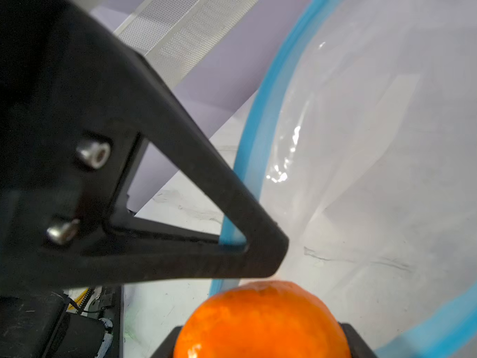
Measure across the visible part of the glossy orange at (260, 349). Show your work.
Real size: about 5.1 cm
Edge pixels: (174, 349), (349, 349)
Apparent size = 349 - 174 = 175 px
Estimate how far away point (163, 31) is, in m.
0.427
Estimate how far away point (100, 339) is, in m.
0.312
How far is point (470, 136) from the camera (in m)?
0.213
